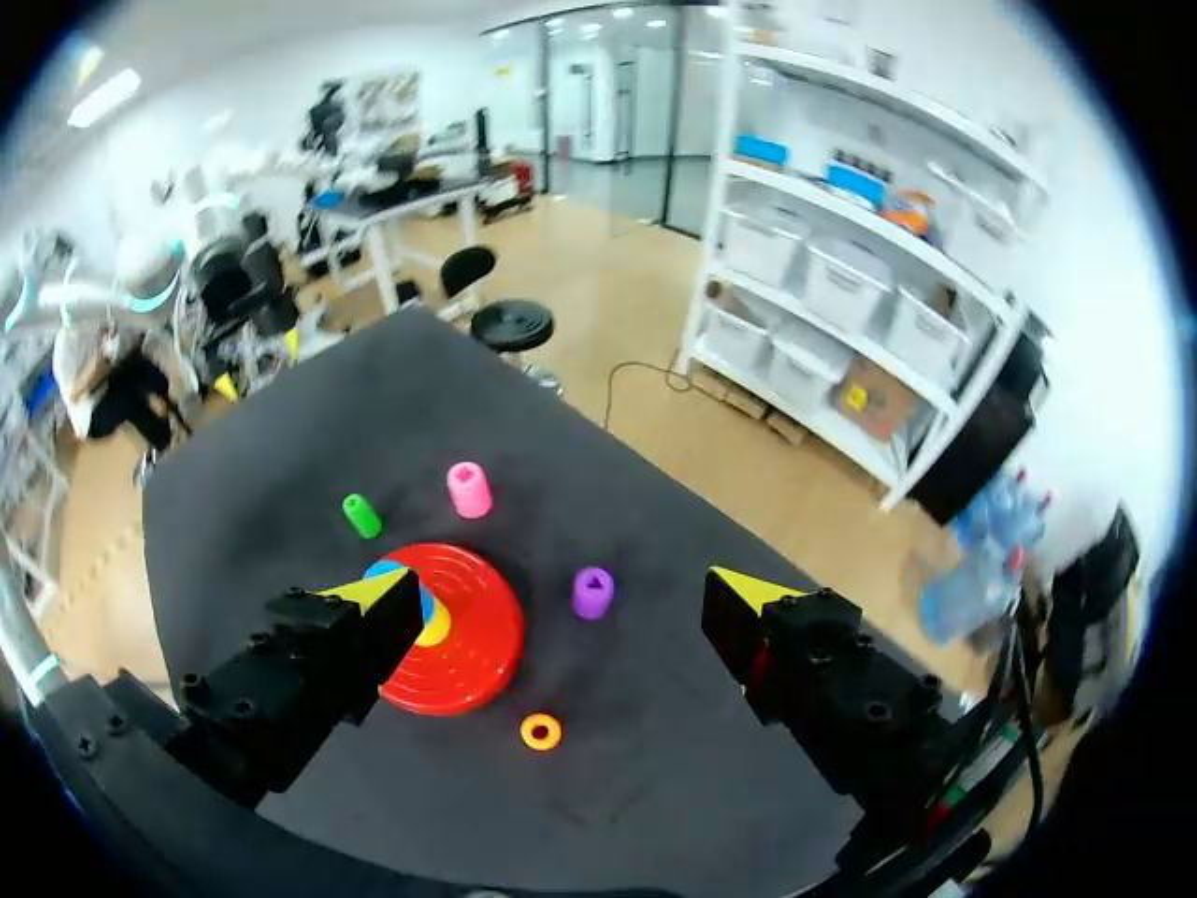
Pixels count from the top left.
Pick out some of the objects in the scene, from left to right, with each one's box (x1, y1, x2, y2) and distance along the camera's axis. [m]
green cylinder: [342, 494, 382, 539], 0.369 m
red round plate: [382, 543, 524, 717], 0.300 m
yellow disc: [415, 597, 451, 647], 0.292 m
black stool: [440, 245, 563, 395], 1.340 m
pink cylinder: [447, 462, 492, 518], 0.384 m
orange ring: [520, 713, 563, 752], 0.259 m
purple cylinder: [572, 567, 615, 621], 0.333 m
white storage bin: [703, 307, 769, 372], 1.437 m
white storage bin: [722, 211, 810, 286], 1.125 m
cardboard box: [724, 385, 769, 421], 1.557 m
cardboard box: [765, 410, 808, 445], 1.465 m
white storage bin: [767, 342, 847, 417], 1.296 m
white storage bin: [772, 316, 853, 382], 1.300 m
white storage bin: [804, 238, 892, 333], 0.954 m
cardboard box: [834, 357, 918, 442], 1.218 m

